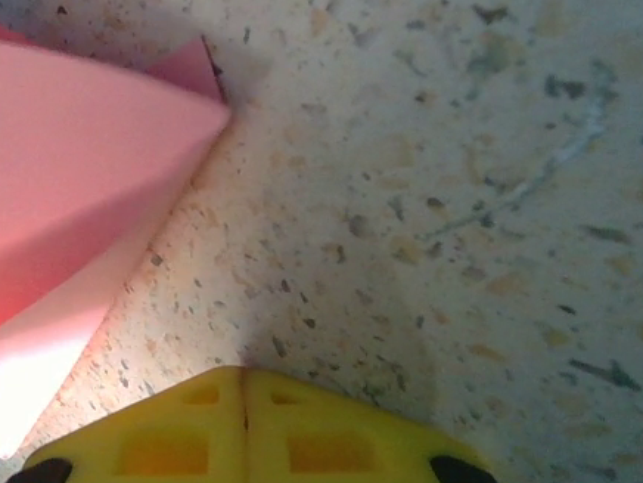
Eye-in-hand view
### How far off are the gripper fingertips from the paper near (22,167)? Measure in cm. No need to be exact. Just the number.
5

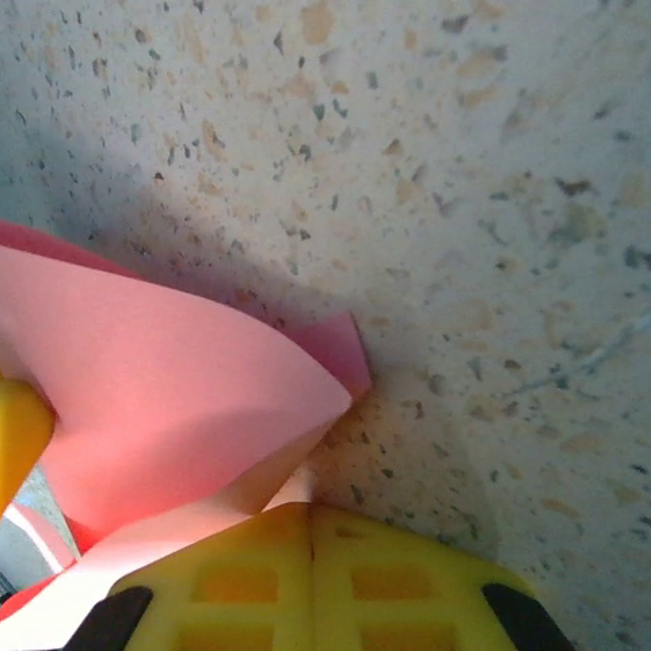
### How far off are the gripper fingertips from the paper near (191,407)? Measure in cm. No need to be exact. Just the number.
3

